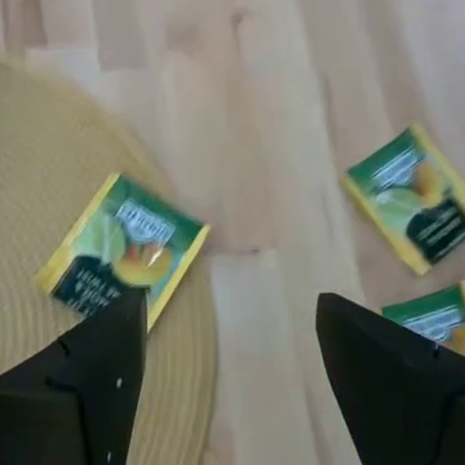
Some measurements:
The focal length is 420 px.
[request] is the green-and-yellow tea sachet near (x=426, y=212) over 10cm wide
Yes or no?
[reply] No
